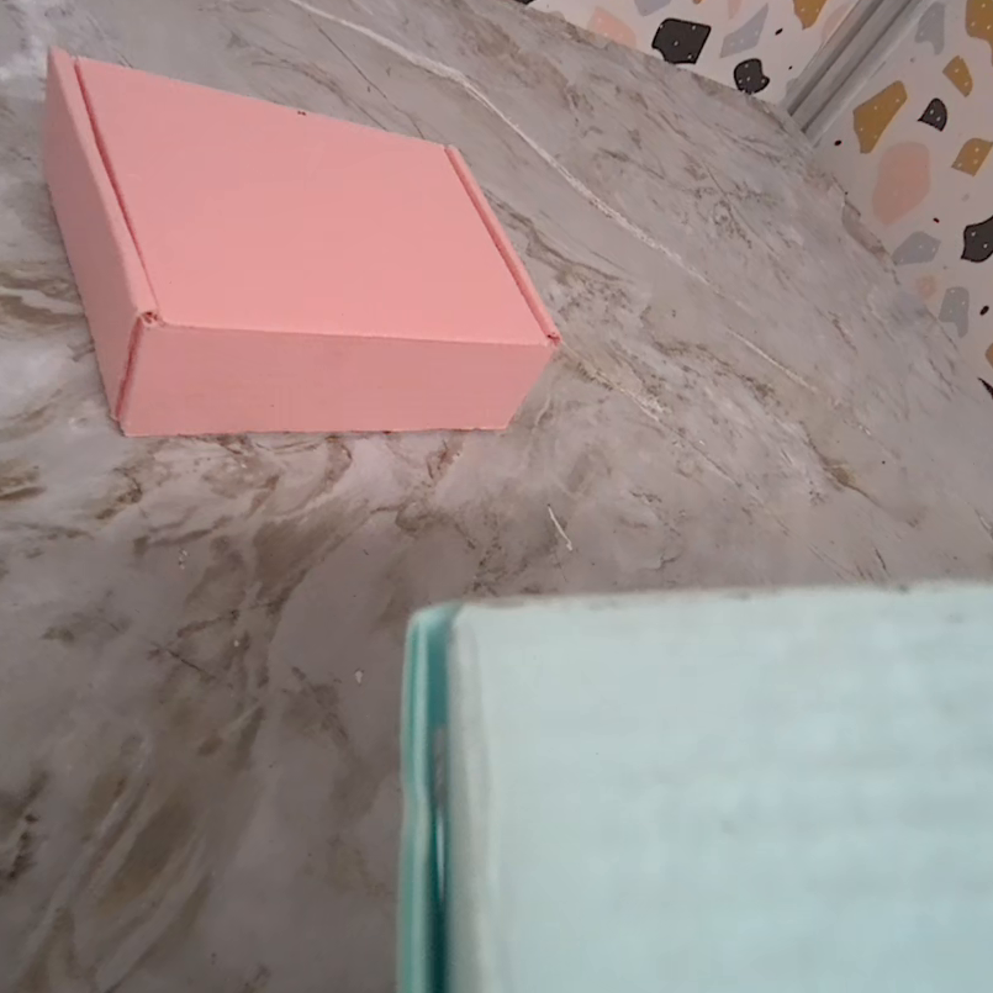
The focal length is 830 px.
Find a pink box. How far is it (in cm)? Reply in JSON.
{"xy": [301, 281], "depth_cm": 25.2}
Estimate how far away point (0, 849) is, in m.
0.180
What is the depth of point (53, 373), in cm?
24.5
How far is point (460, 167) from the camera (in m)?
0.333
